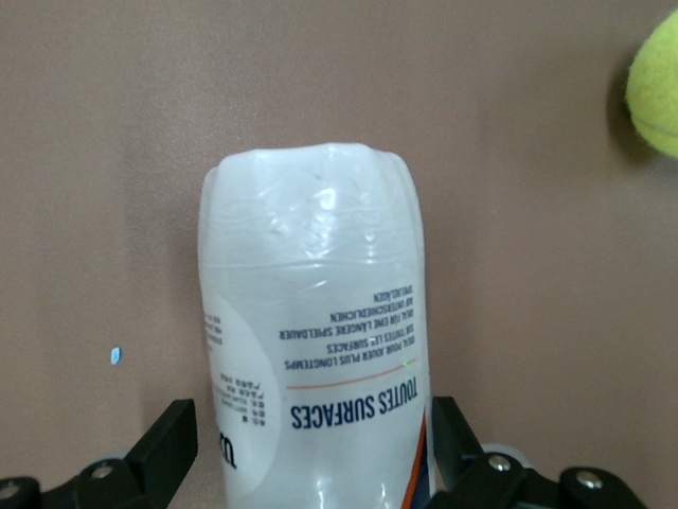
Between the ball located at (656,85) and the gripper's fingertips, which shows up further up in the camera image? the ball located at (656,85)
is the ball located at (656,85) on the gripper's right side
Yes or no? yes
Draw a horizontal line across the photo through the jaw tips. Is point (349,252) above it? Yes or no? yes
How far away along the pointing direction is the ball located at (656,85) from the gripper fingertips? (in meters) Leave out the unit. 0.011
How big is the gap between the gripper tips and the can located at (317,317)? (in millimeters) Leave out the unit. 67
